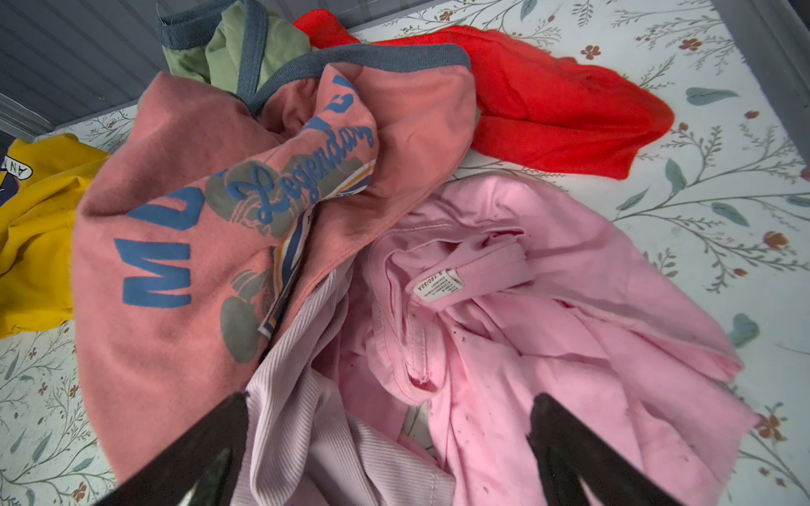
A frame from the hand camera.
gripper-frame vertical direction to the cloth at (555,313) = down
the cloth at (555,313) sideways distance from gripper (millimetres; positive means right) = 111
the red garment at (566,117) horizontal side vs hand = right
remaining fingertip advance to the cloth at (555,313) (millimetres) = 86
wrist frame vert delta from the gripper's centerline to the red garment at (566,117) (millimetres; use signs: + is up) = 72
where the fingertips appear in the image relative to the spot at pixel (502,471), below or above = above
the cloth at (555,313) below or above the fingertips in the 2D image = above
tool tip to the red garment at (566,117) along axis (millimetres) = 187
